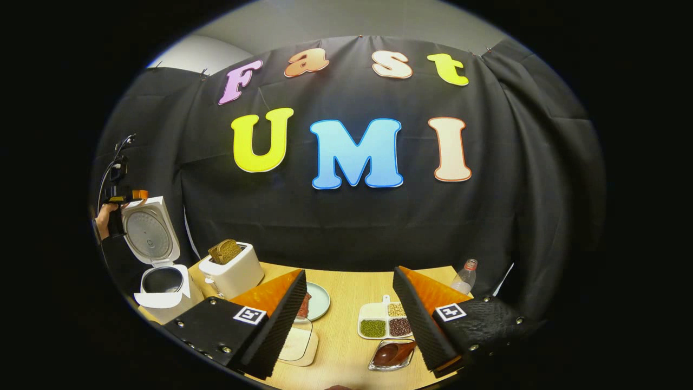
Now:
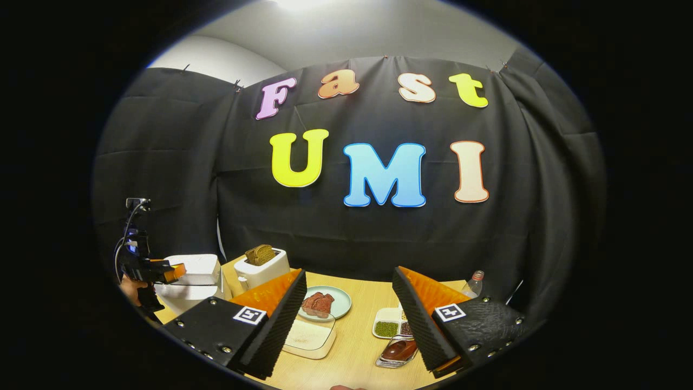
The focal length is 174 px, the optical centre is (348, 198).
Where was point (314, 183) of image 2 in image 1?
[279, 167]
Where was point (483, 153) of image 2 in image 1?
[464, 130]
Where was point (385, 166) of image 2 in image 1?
[357, 143]
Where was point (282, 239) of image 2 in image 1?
[250, 230]
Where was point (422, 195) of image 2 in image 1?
[398, 173]
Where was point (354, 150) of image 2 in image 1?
[321, 127]
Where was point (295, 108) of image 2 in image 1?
[259, 89]
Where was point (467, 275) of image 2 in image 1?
[453, 262]
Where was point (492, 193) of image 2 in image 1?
[475, 172]
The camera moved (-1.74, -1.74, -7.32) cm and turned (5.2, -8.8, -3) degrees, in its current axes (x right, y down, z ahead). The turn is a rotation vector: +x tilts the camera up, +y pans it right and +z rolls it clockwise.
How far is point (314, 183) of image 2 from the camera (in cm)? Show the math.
Same point in image 1: (279, 167)
Lens distortion: small
Without the rotation = (279, 167) rotated by (-5.2, 8.8, 3) degrees = (310, 181)
Shift in x = 310 - 314 = -4 px, too small to triangulate
Estimated depth: about 75.8 cm
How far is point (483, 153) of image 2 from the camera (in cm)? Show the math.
Same point in image 1: (464, 130)
Lens distortion: too large to triangulate
Estimated depth: about 58.2 cm
